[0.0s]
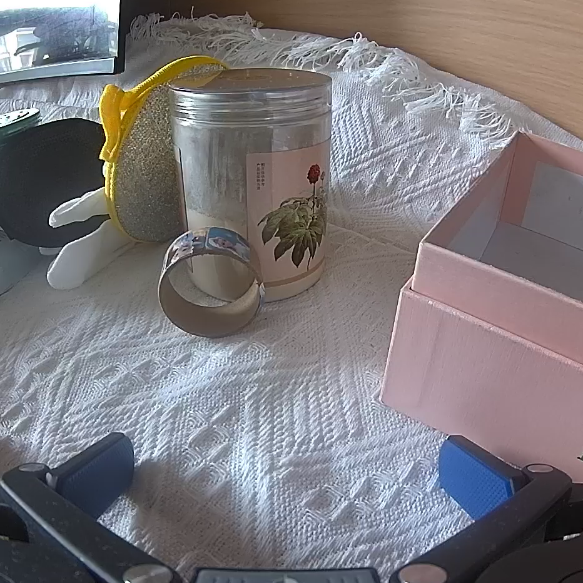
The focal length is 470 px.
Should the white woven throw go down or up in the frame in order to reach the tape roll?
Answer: Up.
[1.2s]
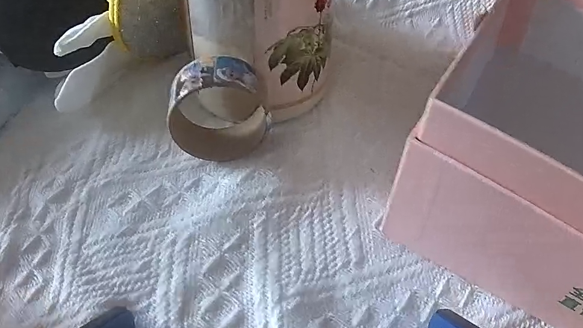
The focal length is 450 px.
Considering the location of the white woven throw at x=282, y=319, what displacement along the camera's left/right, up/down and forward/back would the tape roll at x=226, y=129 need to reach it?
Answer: Right 2.4 cm / down 7.2 cm / back 3.7 cm.
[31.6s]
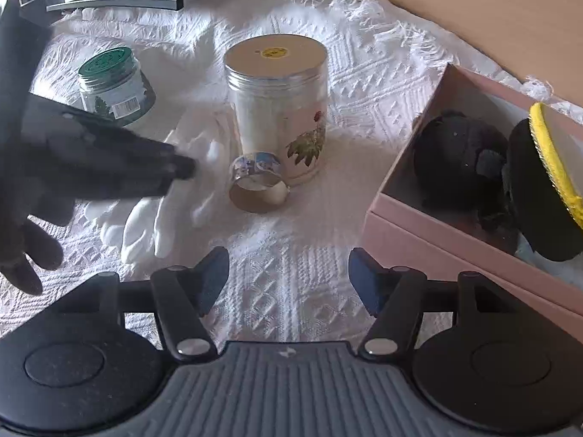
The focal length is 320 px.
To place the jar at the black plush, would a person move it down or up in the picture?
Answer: Down.
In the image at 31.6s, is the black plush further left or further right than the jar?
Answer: Right.
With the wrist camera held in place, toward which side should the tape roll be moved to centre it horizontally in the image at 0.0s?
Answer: Right.
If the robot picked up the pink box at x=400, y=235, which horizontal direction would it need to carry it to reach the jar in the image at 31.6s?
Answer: Left.
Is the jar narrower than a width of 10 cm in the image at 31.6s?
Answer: Yes.
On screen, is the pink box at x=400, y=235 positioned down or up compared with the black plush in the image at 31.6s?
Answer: Down.
